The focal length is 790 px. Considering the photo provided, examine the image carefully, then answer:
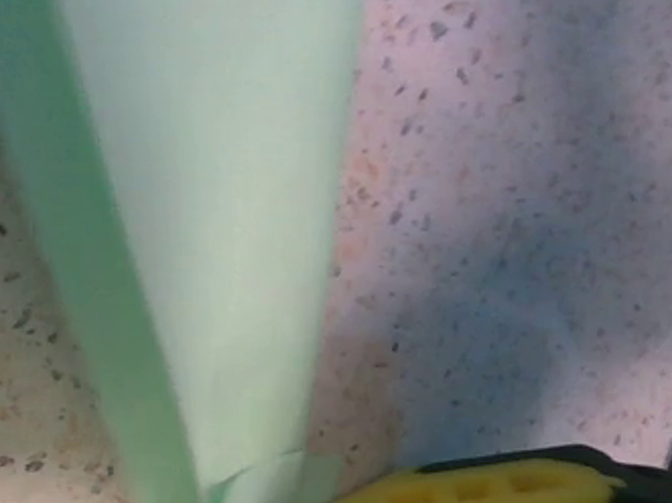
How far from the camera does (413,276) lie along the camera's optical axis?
0.16 m

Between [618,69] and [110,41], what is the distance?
5.68 inches

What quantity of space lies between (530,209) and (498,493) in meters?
0.07

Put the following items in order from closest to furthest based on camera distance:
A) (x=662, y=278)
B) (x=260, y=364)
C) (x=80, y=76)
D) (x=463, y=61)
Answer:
(x=80, y=76), (x=260, y=364), (x=463, y=61), (x=662, y=278)

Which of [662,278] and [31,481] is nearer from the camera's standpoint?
[31,481]

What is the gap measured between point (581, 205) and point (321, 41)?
0.10 metres

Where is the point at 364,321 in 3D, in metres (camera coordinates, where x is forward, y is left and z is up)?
(0.156, -0.005, -0.014)

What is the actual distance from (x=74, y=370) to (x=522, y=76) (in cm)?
11.5

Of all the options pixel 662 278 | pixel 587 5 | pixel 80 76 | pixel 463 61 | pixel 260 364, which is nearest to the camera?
pixel 80 76

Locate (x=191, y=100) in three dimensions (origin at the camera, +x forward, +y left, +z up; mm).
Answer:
(107, 20, 20)

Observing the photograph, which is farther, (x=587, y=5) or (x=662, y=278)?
(x=662, y=278)

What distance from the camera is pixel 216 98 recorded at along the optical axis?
11.0 centimetres

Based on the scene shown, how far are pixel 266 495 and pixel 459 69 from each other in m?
0.09

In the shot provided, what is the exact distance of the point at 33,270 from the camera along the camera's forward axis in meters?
0.10

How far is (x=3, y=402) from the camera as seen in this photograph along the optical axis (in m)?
0.10

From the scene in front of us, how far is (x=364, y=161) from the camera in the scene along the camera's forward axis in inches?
5.78

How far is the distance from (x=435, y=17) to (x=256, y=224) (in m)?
0.06

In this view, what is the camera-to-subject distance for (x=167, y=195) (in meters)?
0.11

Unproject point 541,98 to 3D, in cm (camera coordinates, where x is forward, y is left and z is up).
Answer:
(18.5, -4.3, 3.3)

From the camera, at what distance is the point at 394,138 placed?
152mm

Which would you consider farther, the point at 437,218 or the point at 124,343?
the point at 437,218

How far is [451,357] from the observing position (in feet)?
0.59

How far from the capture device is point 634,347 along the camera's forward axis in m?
0.25
